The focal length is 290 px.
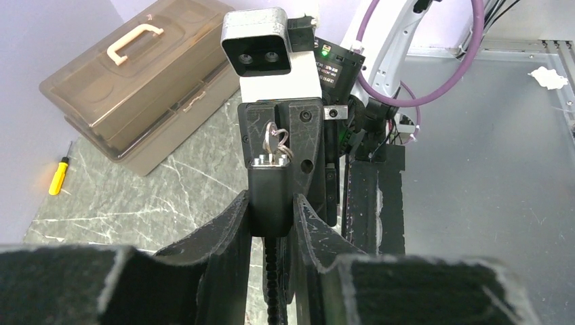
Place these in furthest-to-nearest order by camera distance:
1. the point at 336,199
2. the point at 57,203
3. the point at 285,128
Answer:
1. the point at 57,203
2. the point at 336,199
3. the point at 285,128

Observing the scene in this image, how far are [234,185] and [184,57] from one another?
0.972 ft

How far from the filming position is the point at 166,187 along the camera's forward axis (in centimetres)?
68.7

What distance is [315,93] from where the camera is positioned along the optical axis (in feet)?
0.68

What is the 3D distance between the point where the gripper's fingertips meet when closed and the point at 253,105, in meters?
0.08

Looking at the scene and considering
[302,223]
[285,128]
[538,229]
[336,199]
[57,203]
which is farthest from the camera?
[57,203]

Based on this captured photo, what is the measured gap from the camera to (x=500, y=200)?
2.008 feet

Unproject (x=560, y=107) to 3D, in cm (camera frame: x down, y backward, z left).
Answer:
(-13.8, -71.0, -67.1)

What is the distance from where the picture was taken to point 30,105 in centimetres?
65.1

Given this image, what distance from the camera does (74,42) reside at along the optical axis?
743 mm

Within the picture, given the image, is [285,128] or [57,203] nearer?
[285,128]

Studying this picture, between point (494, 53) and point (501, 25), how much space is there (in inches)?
3.24

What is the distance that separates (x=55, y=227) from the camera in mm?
660

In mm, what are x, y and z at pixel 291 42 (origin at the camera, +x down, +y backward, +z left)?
(-82, -196, -3)

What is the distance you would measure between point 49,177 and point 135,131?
0.973ft

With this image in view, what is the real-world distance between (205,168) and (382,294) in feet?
2.30

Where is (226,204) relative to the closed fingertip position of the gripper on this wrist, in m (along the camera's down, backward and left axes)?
(0.073, -0.507, 0.130)

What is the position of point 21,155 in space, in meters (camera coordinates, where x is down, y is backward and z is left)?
(-0.020, -0.641, 0.588)

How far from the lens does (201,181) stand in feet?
2.26

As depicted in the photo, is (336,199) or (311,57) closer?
(311,57)

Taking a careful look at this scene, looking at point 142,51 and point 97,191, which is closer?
point 142,51

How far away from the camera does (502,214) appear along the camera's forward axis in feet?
1.96

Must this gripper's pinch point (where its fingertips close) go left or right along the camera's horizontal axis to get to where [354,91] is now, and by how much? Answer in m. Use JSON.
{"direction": "right", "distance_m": 0.083}

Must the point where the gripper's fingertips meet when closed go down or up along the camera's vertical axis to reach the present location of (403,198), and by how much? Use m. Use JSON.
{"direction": "down", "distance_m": 0.055}

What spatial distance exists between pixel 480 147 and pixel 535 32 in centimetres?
43.2

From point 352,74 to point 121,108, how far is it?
0.48 metres

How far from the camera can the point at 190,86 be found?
0.67 m
